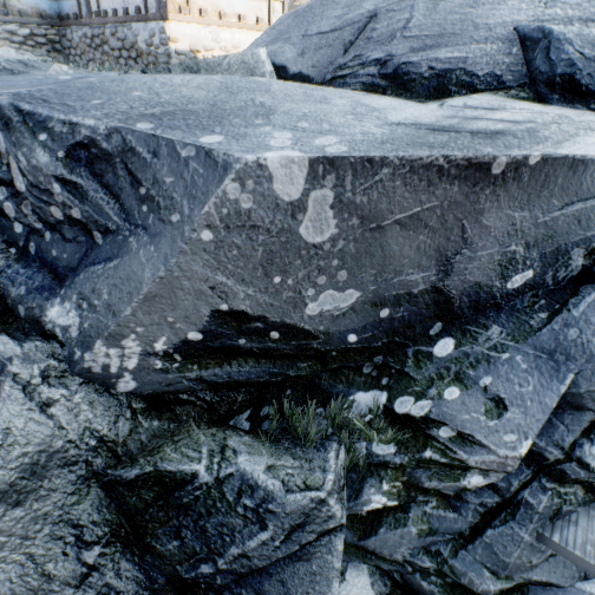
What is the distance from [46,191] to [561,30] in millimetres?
4257

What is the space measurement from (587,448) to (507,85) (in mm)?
3177

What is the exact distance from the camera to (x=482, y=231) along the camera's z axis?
98.7 inches

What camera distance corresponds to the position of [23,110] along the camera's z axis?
205 centimetres

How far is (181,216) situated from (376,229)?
1.17 metres

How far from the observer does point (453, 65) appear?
137 inches

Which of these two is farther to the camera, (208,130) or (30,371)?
(30,371)

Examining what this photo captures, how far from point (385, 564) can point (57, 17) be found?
1273 centimetres

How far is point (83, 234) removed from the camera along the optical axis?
93.0 inches

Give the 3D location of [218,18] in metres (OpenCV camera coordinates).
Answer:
(-1.51, -5.41, 6.89)

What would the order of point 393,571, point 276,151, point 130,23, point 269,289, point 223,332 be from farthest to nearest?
point 130,23 → point 393,571 → point 223,332 → point 269,289 → point 276,151

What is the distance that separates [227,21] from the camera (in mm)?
6984

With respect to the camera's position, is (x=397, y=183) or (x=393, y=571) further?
(x=393, y=571)

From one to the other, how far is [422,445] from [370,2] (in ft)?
15.9

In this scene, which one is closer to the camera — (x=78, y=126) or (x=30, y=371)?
(x=78, y=126)

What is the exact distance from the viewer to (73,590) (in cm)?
272

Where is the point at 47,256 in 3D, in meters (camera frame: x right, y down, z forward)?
(-1.64, -0.28, 2.50)

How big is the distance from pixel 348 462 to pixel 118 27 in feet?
28.3

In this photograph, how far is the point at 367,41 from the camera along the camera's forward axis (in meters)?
3.96

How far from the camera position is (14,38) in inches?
330

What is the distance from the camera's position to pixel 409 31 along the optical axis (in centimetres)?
380

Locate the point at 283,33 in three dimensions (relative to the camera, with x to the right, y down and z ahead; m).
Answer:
(-0.16, -3.30, 4.45)

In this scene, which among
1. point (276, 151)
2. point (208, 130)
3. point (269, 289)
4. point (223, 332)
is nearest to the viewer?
point (276, 151)
